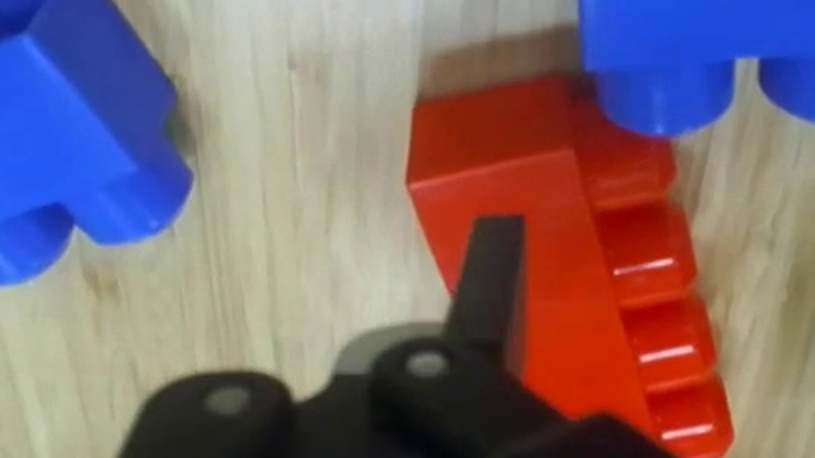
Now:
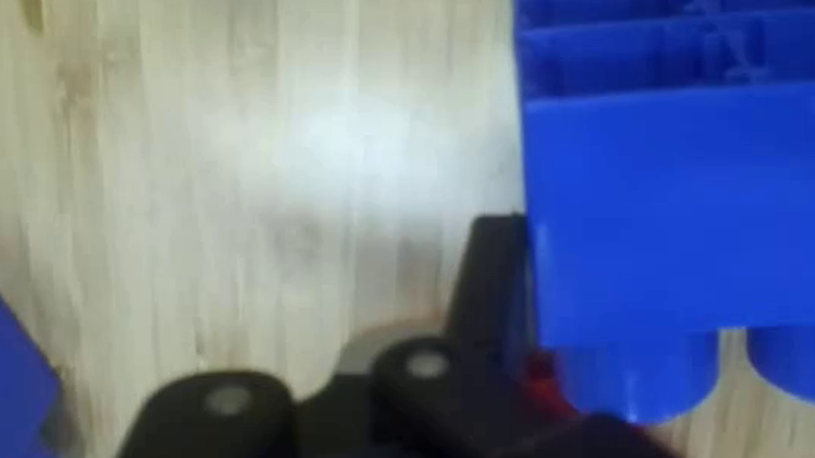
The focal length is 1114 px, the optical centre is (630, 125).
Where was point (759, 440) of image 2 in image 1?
[768, 160]
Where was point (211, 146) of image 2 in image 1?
out of view
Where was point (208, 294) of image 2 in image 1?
[298, 18]
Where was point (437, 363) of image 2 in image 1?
on the gripper
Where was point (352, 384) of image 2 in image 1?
on the gripper
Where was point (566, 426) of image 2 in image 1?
on the gripper
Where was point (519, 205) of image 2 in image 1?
out of view
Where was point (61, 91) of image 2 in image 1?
out of view
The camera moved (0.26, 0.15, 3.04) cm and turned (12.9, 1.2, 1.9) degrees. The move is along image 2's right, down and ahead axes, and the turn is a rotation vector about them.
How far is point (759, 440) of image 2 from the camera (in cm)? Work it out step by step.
In image 1: (768, 160)
Lens distortion: small
Without the rotation = (768, 160) rotated by (-12.9, -1.2, -1.9) degrees = (754, 412)
Parallax in y = 412 - 440 = -28 px
Pixels from centre = 412 - 125 = 287 px
Depth = (focal length * move down - pixels from centre * move ahead) / parallax = (1114 * 0.15 - 287 * 3.04) / (-28) = (167.1 - 872.48) / (-28) = -705.38 / (-28) = 25.2 cm
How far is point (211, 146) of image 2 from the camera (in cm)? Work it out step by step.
In image 1: out of view, so can't triangulate
Depth ≈ 20.8 cm
